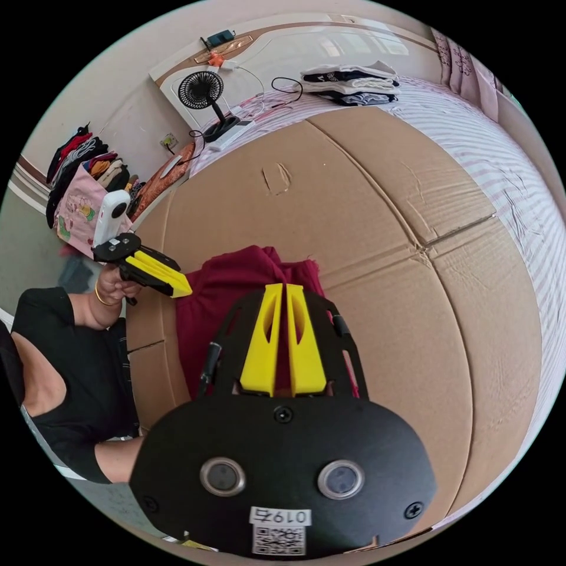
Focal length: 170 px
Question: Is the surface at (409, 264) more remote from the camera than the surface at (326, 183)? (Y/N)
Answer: N

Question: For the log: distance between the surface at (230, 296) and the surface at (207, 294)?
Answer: about 0.050 metres

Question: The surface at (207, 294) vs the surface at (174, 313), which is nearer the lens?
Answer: the surface at (207, 294)

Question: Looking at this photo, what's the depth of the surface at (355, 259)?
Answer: about 0.219 metres

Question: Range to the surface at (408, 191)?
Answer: about 0.214 metres

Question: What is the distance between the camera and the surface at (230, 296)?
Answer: about 0.237 metres

